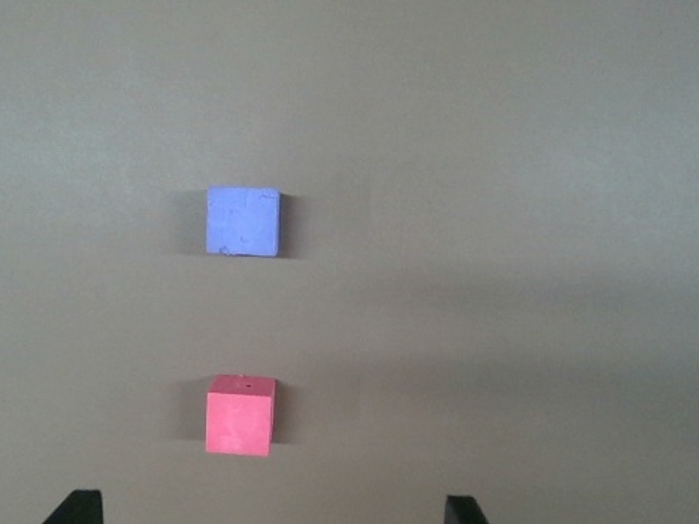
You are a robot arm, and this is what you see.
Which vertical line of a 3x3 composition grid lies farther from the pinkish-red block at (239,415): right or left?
right

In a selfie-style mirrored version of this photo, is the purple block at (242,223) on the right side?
yes

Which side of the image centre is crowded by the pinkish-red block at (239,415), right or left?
left

